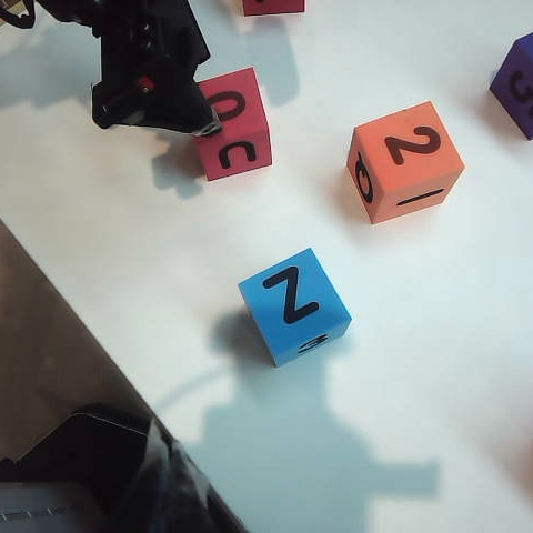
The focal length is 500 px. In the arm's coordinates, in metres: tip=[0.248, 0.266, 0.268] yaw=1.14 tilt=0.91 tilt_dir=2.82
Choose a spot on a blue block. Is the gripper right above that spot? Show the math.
Blue block: at (299, 311)
Spot straight below the gripper: (256, 454)
Gap right in the image ≈ 0.030 m
Gap up in the image ≈ 0.079 m
Image right, in the arm's axes = (cos(yaw), sin(yaw)) = (cos(1.14), sin(1.14)) = (0.418, 0.909)
Image up, in the arm's axes = (-sin(yaw), cos(yaw)) = (-0.909, 0.418)
Move = gap right × image right + gap up × image up = 0.030 × (0.418, 0.909) + 0.079 × (-0.909, 0.418) = (-0.059, 0.060) m
New position = tip + move = (0.248, 0.266) + (-0.059, 0.060) = (0.189, 0.326) m
Length of the move = √((-0.059)² + 0.060²) = 0.084 m
Lined up (within 0.02 m)? 0.084 ≥ 0.02, so no
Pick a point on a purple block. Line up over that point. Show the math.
Purple block: at (528, 83)
Spot straight below the gripper: (256, 454)
Gap right in the image ≈ 0.184 m
Gap up in the image ≈ 0.233 m
Image right, in the arm's axes = (cos(yaw), sin(yaw)) = (cos(1.14), sin(1.14)) = (0.418, 0.909)
Image up, in the arm's axes = (-sin(yaw), cos(yaw)) = (-0.909, 0.418)
Move = gap right × image right + gap up × image up = 0.184 × (0.418, 0.909) + 0.233 × (-0.909, 0.418) = (-0.135, 0.265) m
New position = tip + move = (0.248, 0.266) + (-0.135, 0.265) = (0.113, 0.531) m
Length of the move = √((-0.135)² + 0.265²) = 0.297 m
Lined up already (within 0.02 m)? 0.297 ≥ 0.02, so no
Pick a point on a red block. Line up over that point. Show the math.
Red block: at (239, 149)
Spot straight below the gripper: (256, 454)
Gap right in the image ≈ -0.007 m
Gap up in the image ≈ 0.199 m
Image right, in the arm's axes = (cos(yaw), sin(yaw)) = (cos(1.14), sin(1.14)) = (0.418, 0.909)
Image up, in the arm's axes = (-sin(yaw), cos(yaw)) = (-0.909, 0.418)
Move = gap right × image right + gap up × image up = -0.007 × (0.418, 0.909) + 0.199 × (-0.909, 0.418) = (-0.184, 0.077) m
New position = tip + move = (0.248, 0.266) + (-0.184, 0.077) = (0.064, 0.343) m
Length of the move = √((-0.184)² + 0.077²) = 0.199 m
Lined up already (within 0.02 m)? 0.199 ≥ 0.02, so no
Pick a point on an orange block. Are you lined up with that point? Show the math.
Orange block: at (404, 166)
Spot straight below the gripper: (256, 454)
Gap right in the image ≈ 0.096 m
Gap up in the image ≈ 0.169 m
Image right, in the arm's axes = (cos(yaw), sin(yaw)) = (cos(1.14), sin(1.14)) = (0.418, 0.909)
Image up, in the arm's axes = (-sin(yaw), cos(yaw)) = (-0.909, 0.418)
Move = gap right × image right + gap up × image up = 0.096 × (0.418, 0.909) + 0.169 × (-0.909, 0.418) = (-0.113, 0.158) m
New position = tip + move = (0.248, 0.266) + (-0.113, 0.158) = (0.135, 0.424) m
Length of the move = √((-0.113)² + 0.158²) = 0.194 m
Lined up (within 0.02 m)? 0.194 ≥ 0.02, so no
